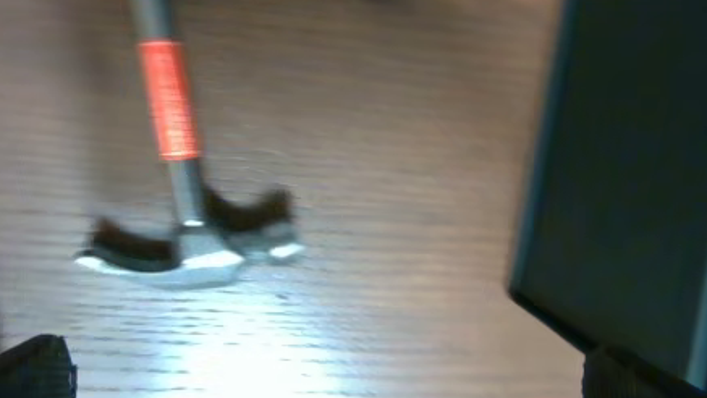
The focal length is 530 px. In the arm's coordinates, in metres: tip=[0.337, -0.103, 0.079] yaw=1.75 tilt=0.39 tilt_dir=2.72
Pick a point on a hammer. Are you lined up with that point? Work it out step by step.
Hammer: at (199, 261)
Spot straight below the gripper: (275, 258)
Error right in the image ≈ -0.023 m
Error up in the image ≈ 0.000 m
Image right, in the arm's axes = (cos(yaw), sin(yaw)) = (cos(1.75), sin(1.75)) = (-0.178, 0.984)
Image up, in the arm's axes = (-sin(yaw), cos(yaw)) = (-0.984, -0.178)
Move = error right * image right + error up * image up = -0.023 * (-0.178, 0.984) + 0.000 * (-0.984, -0.178) = (0.004, -0.023) m
New position = tip + move = (0.337, -0.103) + (0.004, -0.023) = (0.341, -0.126) m
Distance to move = sqrt(0.004^2 + (-0.023)^2) = 0.023 m
Lined up (within 0.02 m)? 0.023 >= 0.02, so no
